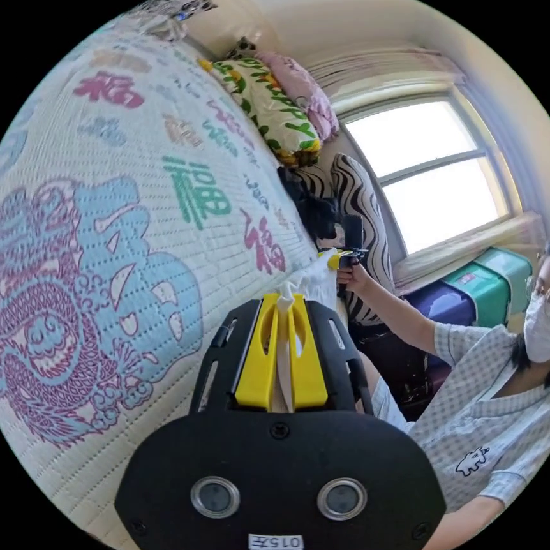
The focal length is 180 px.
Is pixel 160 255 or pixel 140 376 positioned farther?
pixel 160 255

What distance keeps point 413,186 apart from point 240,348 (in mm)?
1858

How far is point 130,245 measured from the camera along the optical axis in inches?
4.34

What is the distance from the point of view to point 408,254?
1.178 m

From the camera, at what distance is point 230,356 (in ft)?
0.245

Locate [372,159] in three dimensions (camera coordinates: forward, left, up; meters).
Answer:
(1.262, -0.837, 1.040)

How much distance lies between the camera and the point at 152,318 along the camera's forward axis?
10.8 cm

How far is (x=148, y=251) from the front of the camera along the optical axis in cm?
12.3

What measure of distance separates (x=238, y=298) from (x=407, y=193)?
174.8cm

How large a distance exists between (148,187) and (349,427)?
221mm

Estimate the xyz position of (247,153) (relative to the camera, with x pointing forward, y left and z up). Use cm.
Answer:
(41.7, 7.5, 32.5)

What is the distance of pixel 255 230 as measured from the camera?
28.8 centimetres

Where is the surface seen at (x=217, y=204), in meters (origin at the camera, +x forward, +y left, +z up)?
(0.225, 0.078, 0.095)

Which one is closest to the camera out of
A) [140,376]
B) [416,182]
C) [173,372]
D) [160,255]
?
[140,376]

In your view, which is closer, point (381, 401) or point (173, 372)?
point (173, 372)

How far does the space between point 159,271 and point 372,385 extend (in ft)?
2.076

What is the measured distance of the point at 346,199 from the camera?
87.8cm

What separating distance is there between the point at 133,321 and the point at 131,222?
0.079 meters

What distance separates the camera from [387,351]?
771 millimetres

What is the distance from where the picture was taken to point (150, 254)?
124 millimetres

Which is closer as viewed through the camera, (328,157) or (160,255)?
(160,255)

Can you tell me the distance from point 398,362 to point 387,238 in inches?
35.50

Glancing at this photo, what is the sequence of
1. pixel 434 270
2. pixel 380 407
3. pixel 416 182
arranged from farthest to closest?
pixel 416 182
pixel 434 270
pixel 380 407
